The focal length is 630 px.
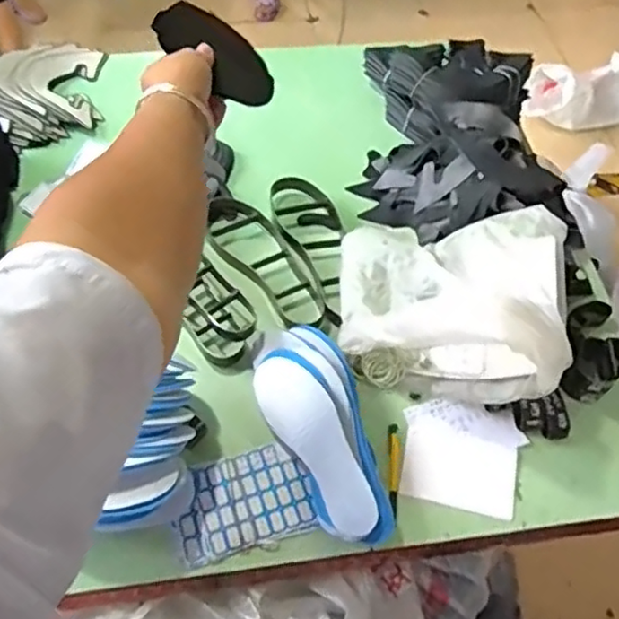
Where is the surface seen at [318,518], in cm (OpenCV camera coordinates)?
(1.2, 27.0, 80.9)

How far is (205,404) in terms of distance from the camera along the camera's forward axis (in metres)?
0.877

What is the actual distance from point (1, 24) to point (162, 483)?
2401mm

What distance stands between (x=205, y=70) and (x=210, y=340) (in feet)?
1.552

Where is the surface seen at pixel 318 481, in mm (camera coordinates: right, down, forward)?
(11, 226, 824)

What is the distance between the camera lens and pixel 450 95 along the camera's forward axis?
1.109 m

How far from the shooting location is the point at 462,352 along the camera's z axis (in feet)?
3.047

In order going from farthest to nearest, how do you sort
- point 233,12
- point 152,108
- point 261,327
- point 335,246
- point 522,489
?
point 233,12, point 335,246, point 261,327, point 522,489, point 152,108

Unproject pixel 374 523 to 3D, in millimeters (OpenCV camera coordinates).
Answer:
(81, 266, 779)

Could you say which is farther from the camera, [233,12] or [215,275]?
[233,12]

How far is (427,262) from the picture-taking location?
940 mm

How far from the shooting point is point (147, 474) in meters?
0.722

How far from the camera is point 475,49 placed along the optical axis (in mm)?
1335

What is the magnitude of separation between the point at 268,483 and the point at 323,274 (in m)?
0.360

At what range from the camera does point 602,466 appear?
881 millimetres

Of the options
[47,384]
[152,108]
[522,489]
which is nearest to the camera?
[47,384]

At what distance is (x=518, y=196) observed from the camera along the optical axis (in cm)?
98.4

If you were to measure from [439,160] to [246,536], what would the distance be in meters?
0.666

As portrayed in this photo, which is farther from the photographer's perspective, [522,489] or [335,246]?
[335,246]

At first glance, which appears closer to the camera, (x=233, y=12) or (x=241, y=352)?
(x=241, y=352)

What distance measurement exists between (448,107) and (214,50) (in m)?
0.628

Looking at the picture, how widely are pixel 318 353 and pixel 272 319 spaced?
0.290 feet

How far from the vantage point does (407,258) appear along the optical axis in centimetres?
95.5
